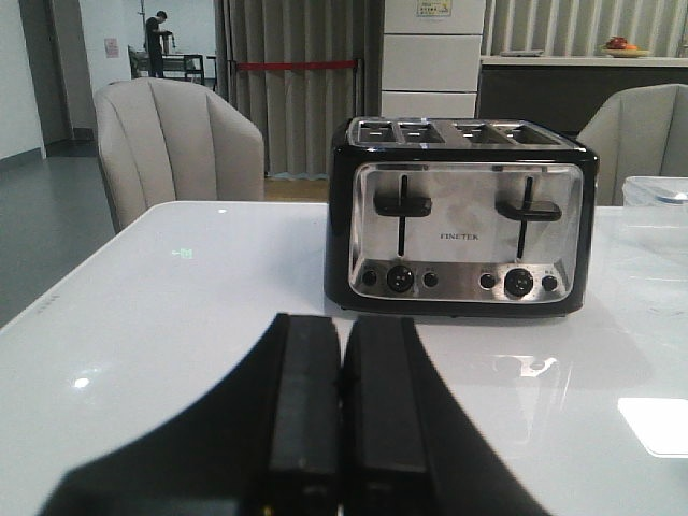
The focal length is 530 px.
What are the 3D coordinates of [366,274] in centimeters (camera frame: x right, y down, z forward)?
(2.1, 4.0, 51.6)

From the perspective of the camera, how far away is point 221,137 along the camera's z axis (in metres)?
1.678

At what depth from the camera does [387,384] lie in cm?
9.1

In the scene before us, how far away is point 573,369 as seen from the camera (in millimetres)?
457

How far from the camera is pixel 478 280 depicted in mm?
512

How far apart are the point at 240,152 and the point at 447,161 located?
1.293m

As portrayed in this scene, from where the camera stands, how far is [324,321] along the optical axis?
112 millimetres

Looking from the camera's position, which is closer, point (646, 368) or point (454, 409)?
point (454, 409)

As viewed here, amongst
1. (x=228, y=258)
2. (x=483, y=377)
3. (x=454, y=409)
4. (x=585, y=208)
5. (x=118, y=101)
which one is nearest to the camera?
(x=454, y=409)

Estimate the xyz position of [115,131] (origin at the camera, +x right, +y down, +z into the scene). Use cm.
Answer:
(-60.5, -27.0, 139.9)

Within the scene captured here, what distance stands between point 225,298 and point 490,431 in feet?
1.036

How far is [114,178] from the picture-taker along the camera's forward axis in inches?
54.30

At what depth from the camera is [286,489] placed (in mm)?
71

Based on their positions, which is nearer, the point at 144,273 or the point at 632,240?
the point at 144,273

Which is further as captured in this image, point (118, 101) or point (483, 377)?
point (118, 101)

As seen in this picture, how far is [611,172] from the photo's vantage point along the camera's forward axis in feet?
5.618

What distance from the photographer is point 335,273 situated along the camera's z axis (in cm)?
52.1

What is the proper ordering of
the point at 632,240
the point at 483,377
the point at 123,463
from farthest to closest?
the point at 632,240 → the point at 483,377 → the point at 123,463

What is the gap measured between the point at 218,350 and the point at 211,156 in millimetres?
1294

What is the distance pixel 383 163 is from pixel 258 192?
1304mm

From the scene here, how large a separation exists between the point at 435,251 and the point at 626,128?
1482mm

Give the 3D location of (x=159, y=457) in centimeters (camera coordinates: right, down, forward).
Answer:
(-2.4, 2.8, 6.8)

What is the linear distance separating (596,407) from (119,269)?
1.755 feet
